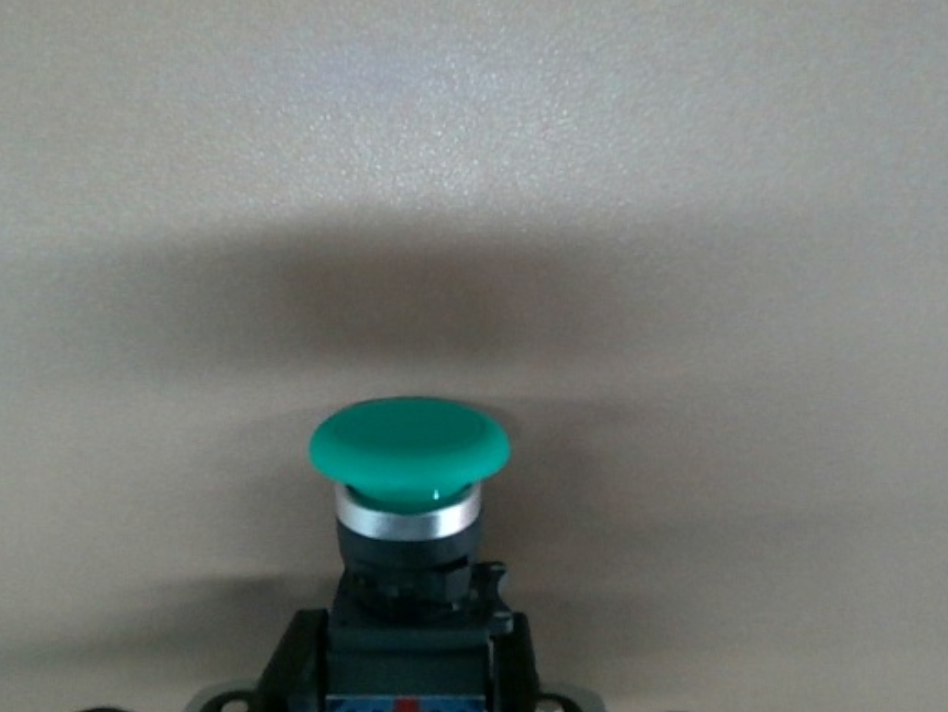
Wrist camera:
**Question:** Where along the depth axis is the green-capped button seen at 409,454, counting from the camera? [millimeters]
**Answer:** 136 mm

